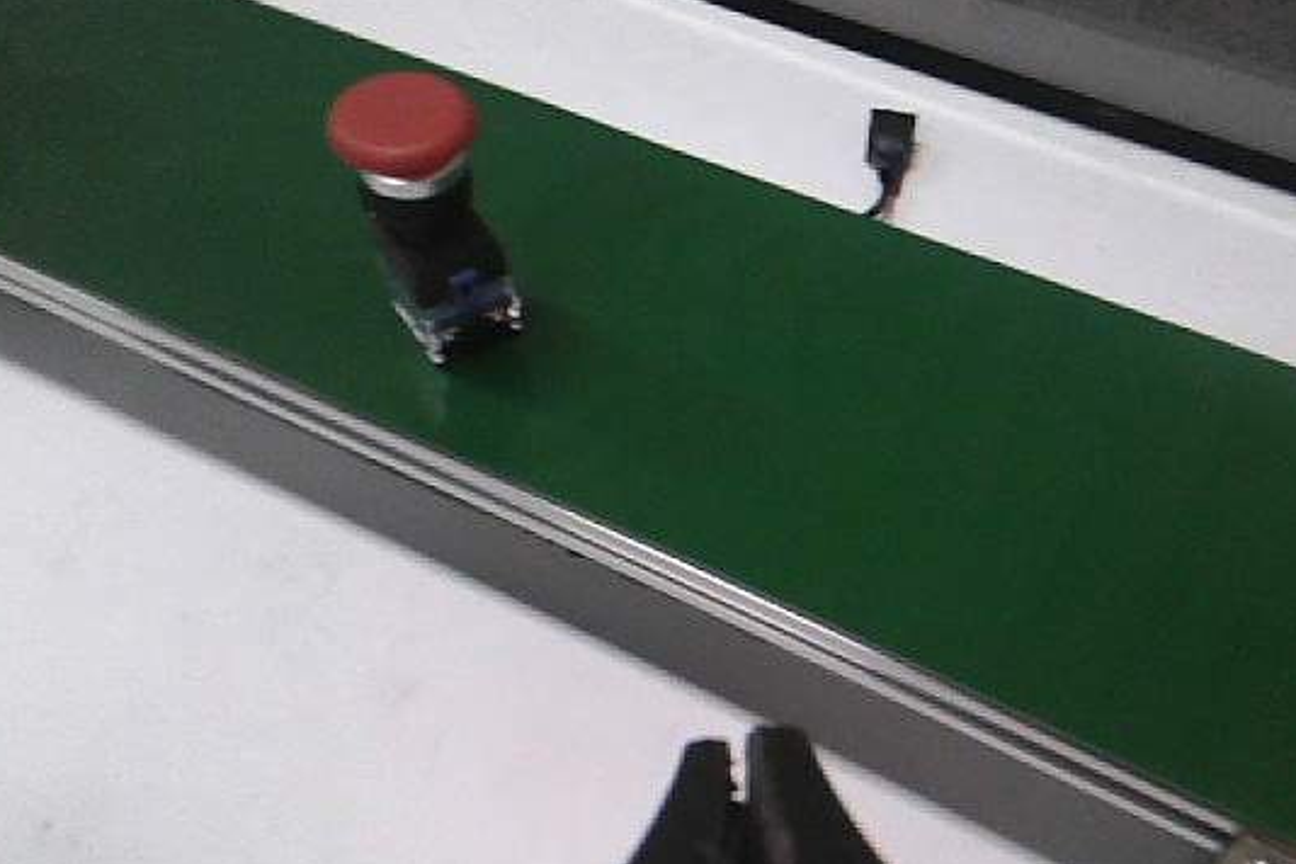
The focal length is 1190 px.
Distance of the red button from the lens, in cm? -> 29.4 cm
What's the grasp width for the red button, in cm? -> 3.5 cm
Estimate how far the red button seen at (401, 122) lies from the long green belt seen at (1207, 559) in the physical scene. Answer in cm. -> 23.5 cm
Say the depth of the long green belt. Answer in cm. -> 32.0 cm
